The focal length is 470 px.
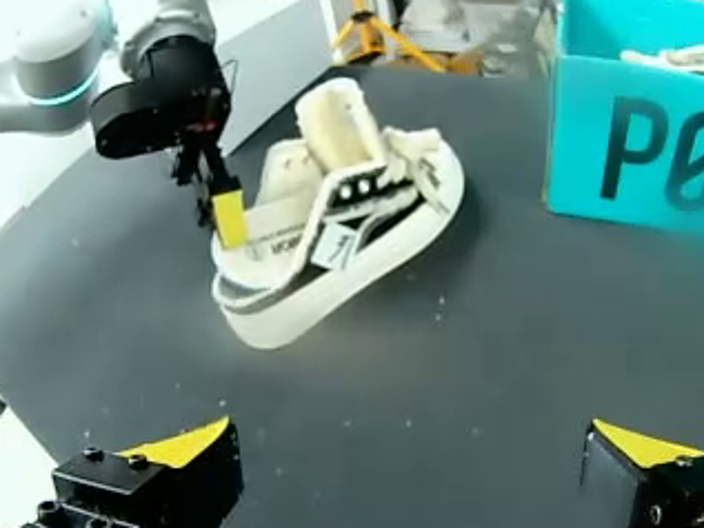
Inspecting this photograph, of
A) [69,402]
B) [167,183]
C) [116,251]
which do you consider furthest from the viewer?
[167,183]

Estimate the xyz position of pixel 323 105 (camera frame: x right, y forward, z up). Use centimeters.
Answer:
(-2.6, 36.5, 12.8)

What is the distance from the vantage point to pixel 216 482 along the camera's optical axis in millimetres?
97

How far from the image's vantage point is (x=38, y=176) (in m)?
1.18

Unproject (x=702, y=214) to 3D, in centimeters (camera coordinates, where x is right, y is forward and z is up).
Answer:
(30.4, 32.6, 4.6)

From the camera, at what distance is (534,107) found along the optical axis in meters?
0.54

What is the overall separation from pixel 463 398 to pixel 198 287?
268 millimetres

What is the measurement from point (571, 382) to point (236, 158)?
48.3cm

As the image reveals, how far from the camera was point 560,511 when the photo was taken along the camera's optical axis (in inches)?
9.12

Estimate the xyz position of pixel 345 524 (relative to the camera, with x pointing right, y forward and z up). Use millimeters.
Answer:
(-8, 259, -160)

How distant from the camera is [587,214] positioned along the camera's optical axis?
0.39 metres

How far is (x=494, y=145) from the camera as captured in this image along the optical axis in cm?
49.6

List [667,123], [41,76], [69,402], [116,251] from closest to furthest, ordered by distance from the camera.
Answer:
[667,123] → [41,76] → [69,402] → [116,251]

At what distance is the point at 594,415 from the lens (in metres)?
0.27

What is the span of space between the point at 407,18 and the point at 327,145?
2.46 m

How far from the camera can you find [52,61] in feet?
1.04

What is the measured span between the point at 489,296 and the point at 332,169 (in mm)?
160

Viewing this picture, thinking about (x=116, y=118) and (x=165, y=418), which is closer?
(x=116, y=118)

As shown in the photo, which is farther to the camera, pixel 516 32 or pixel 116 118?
pixel 516 32

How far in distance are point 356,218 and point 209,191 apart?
0.370 ft

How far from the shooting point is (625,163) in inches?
13.14

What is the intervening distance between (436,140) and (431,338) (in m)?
0.18

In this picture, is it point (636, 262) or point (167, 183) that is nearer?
point (636, 262)
